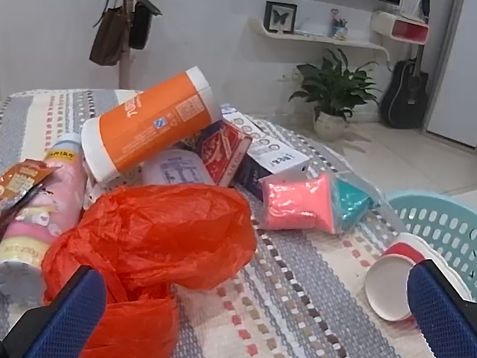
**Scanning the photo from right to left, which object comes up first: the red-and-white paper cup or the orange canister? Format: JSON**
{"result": "the red-and-white paper cup"}

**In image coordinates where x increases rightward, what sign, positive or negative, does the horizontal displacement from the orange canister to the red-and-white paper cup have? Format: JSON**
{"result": "positive"}

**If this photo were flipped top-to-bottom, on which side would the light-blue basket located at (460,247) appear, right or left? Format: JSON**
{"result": "right"}

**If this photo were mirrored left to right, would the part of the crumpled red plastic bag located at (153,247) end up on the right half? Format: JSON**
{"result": "yes"}

